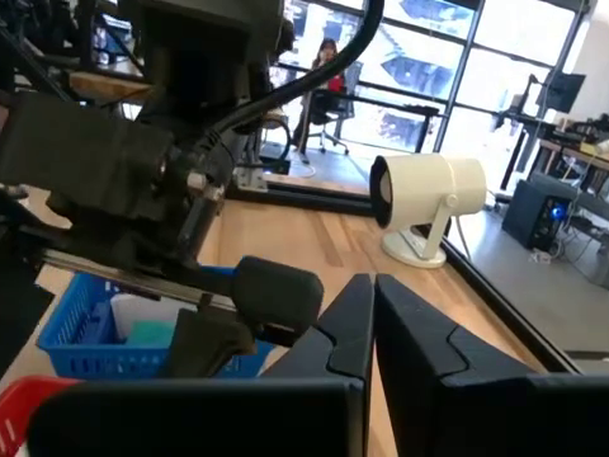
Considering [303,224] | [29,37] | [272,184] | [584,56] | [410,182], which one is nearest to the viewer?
[410,182]

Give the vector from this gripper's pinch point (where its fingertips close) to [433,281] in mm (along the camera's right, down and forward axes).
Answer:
(161, 56, 462)

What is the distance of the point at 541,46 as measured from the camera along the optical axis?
387.5 cm

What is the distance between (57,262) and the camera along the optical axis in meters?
0.20

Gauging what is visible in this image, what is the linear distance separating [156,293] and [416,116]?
13.533ft

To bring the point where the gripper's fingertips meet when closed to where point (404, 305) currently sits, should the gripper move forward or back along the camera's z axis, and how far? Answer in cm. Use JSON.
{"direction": "back", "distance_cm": 2.5}

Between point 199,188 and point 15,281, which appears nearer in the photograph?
point 199,188

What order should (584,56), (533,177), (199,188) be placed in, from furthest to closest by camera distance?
(584,56) > (533,177) > (199,188)

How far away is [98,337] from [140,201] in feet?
0.72

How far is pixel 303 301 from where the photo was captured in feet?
0.58

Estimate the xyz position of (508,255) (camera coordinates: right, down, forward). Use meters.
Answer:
(1.508, 0.202, 2.937)

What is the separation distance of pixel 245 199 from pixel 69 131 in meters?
0.57

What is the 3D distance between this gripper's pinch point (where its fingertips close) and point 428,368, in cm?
4.7

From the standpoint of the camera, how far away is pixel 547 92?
3.26 metres

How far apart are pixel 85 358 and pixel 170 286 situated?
0.12m

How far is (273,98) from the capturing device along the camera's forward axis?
7.65 inches

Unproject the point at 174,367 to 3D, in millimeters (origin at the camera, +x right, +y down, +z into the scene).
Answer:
(-55, 59, 182)

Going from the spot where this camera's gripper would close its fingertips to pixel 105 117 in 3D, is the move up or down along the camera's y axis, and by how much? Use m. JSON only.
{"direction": "up", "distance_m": 0.055}

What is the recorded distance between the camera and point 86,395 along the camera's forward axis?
3.7 cm

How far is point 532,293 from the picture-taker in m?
2.45

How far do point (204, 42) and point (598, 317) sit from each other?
113.23 inches

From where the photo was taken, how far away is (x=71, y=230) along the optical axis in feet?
0.64

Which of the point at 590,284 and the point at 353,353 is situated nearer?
the point at 353,353

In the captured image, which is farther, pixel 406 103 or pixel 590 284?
pixel 406 103

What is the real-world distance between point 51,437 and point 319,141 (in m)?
3.91

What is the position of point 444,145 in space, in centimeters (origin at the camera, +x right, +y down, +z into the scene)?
(149.0, -88.3, 426.6)

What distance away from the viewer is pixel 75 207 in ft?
0.61
